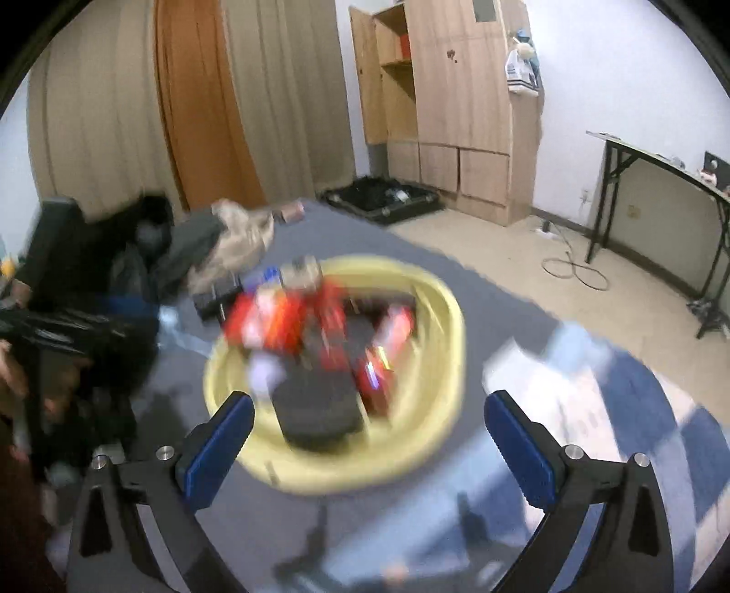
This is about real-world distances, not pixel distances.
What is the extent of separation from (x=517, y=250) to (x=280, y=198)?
156.8 cm

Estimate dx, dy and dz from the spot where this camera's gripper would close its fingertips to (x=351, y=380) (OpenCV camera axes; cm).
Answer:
(-1.4, 2.0, 9.6)

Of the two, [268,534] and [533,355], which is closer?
[268,534]

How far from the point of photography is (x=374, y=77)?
1.56 m

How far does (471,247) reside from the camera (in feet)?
4.56

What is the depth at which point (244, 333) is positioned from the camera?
0.29 meters

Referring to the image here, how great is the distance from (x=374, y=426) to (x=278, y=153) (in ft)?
6.33

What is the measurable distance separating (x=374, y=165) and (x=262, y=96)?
112.4cm

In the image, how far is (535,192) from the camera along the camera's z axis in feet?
5.18

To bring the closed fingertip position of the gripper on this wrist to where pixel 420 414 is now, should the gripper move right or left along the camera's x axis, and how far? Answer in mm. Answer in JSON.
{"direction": "right", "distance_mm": 44}

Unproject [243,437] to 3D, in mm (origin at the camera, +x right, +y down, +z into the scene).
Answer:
(-47, 49, 93)

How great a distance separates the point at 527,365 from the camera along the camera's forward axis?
0.848 ft

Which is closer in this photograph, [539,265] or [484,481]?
[484,481]

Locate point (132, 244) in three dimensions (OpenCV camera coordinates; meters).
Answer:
(-0.463, -0.131, 0.399)

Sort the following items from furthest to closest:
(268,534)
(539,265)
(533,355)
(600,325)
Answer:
1. (539,265)
2. (600,325)
3. (533,355)
4. (268,534)

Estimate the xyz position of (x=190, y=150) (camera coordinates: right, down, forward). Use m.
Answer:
(-1.075, -0.977, 1.252)

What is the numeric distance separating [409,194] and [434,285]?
161.3 cm

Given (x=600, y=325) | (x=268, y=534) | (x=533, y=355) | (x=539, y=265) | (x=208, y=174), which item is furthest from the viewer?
(x=208, y=174)

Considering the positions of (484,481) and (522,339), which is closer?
(484,481)

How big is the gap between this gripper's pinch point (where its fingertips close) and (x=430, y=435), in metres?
0.11

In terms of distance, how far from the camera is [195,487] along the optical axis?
0.06 m

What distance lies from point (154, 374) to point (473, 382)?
0.44 meters

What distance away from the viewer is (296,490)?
0.685 ft

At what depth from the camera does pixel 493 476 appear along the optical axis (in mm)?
188

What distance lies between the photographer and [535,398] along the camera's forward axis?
226 mm

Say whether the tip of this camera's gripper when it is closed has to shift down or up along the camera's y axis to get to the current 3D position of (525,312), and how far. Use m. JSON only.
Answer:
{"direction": "up", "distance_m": 0.035}

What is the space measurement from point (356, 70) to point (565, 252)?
1.92 meters
